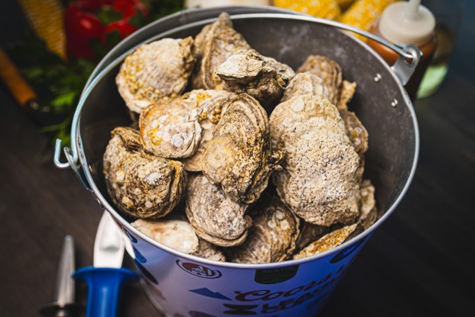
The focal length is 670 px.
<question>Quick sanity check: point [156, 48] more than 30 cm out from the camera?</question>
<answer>Yes</answer>
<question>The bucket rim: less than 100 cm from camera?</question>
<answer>Yes</answer>
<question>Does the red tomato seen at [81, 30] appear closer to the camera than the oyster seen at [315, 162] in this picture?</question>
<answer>No</answer>
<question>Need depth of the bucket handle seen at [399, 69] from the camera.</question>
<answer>52.9 cm</answer>
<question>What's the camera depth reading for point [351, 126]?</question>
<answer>51.9 cm</answer>
